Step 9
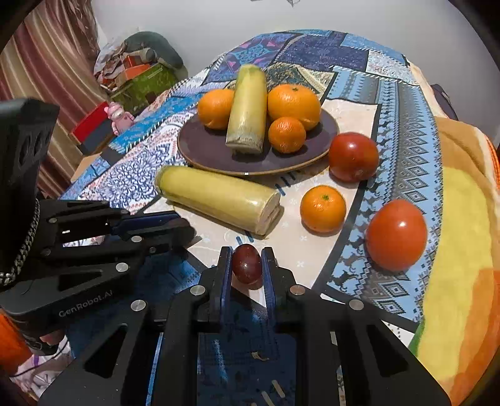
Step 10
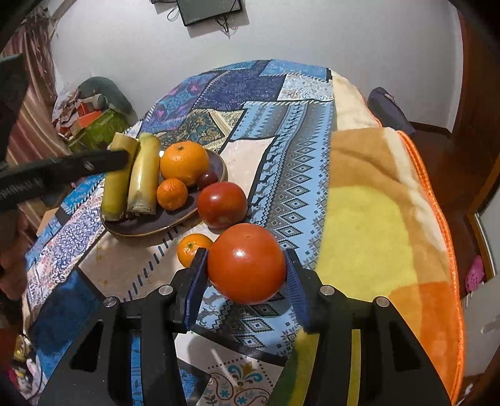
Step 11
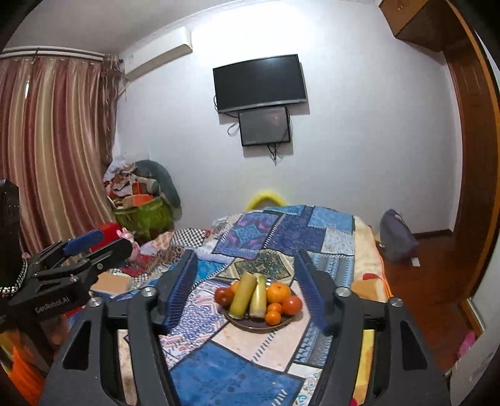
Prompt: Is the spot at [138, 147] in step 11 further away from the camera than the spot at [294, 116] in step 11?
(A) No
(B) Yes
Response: (B)

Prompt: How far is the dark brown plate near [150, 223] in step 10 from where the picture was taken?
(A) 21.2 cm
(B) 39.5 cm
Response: (A)

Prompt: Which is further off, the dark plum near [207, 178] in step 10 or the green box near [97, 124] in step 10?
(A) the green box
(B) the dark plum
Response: (A)

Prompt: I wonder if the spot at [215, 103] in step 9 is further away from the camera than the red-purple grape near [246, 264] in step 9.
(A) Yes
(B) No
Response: (A)

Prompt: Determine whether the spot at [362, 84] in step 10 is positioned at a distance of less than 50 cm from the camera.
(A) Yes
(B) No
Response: (B)

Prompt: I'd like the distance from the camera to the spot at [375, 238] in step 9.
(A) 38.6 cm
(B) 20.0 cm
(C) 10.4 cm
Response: (C)

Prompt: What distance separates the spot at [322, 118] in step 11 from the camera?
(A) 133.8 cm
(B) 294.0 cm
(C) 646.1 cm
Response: (A)

